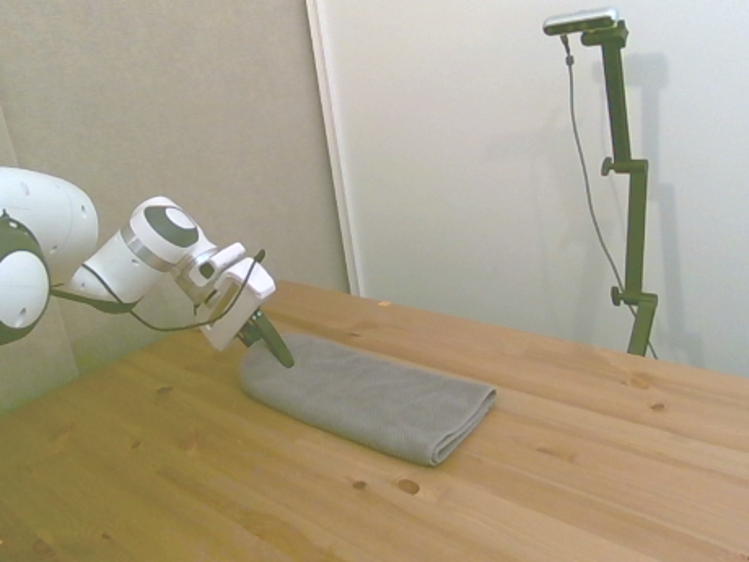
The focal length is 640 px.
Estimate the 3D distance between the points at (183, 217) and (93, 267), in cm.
14.5
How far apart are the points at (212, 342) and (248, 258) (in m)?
0.188
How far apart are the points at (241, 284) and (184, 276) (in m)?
0.103
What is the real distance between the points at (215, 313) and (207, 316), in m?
0.025
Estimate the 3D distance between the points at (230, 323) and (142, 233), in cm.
20.9
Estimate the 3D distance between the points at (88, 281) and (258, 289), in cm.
23.4
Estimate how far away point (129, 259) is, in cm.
92.9
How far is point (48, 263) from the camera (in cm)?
72.8
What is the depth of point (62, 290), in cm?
83.9
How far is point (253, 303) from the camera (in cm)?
98.3
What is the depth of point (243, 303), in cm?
99.6
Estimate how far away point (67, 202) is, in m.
0.721
